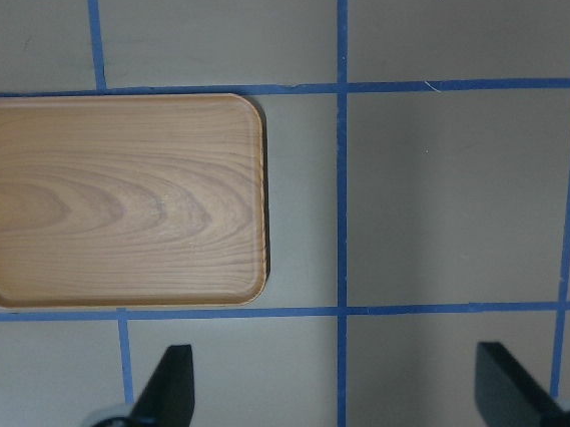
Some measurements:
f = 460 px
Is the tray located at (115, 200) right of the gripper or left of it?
left

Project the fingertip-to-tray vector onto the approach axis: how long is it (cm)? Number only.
33.0

